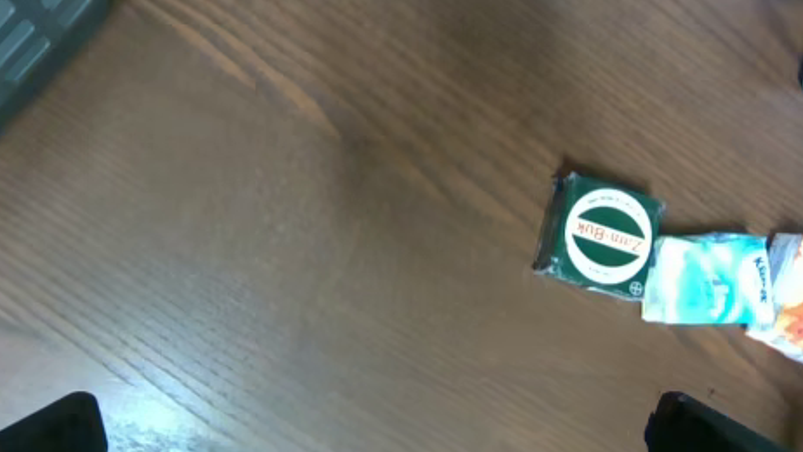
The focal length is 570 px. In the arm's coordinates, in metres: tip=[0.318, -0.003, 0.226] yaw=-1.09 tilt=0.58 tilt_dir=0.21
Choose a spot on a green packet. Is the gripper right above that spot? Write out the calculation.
Green packet: pixel (600, 226)
Going straight down, the gripper lands at: (297, 326)
Offset right in the picture ≈ 0.172 m
Offset up in the picture ≈ 0.060 m
Picture right, in the arm's axes = (cos(yaw), sin(yaw)) = (cos(-1.09), sin(-1.09)) = (0.462, -0.887)
Picture up, in the arm's axes = (-sin(yaw), cos(yaw)) = (0.887, 0.462)
Move = offset right · picture right + offset up · picture up = 0.172 · (0.462, -0.887) + 0.060 · (0.887, 0.462) = (0.133, -0.125) m
New position = tip + move = (0.318, -0.003) + (0.133, -0.125) = (0.451, -0.128) m
Distance to move = √(0.133² + (-0.125)²) = 0.183 m
Lined up (within 0.02 m)? 0.183 ≥ 0.02, so no
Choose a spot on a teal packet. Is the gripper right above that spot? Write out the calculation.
Teal packet: pixel (708, 287)
Going straight down, the gripper lands at: (297, 326)
Offset right in the picture ≈ 0.239 m
Offset up in the picture ≈ 0.025 m
Picture right, in the arm's axes = (cos(yaw), sin(yaw)) = (cos(-1.09), sin(-1.09)) = (0.462, -0.887)
Picture up, in the arm's axes = (-sin(yaw), cos(yaw)) = (0.887, 0.462)
Move = offset right · picture right + offset up · picture up = 0.239 · (0.462, -0.887) + 0.025 · (0.887, 0.462) = (0.133, -0.200) m
New position = tip + move = (0.318, -0.003) + (0.133, -0.200) = (0.451, -0.203) m
Distance to move = √(0.133² + (-0.200)²) = 0.240 m
Lined up (within 0.02 m)? 0.240 ≥ 0.02, so no
